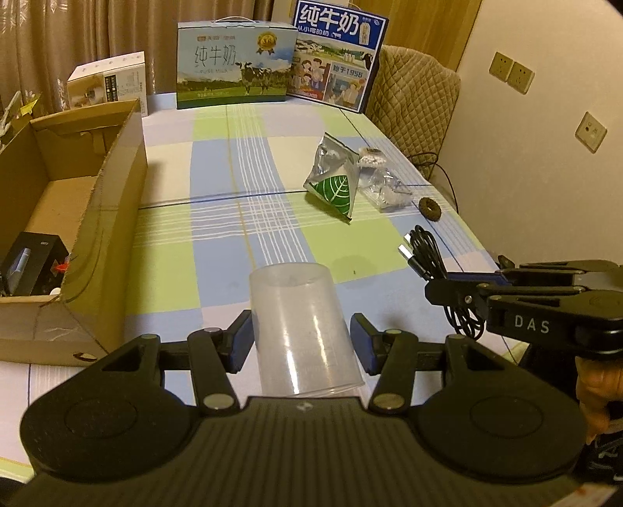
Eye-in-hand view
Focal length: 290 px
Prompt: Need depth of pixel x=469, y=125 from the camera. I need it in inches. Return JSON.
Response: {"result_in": 34.9}

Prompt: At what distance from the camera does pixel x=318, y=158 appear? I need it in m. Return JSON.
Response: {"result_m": 0.493}

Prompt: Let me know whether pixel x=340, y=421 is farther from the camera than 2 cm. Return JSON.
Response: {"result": true}

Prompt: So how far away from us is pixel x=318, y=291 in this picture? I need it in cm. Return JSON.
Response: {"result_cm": 14.3}

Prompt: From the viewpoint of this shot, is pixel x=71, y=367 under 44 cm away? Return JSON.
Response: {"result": true}

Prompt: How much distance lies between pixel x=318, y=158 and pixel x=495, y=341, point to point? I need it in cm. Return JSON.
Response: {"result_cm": 41.2}

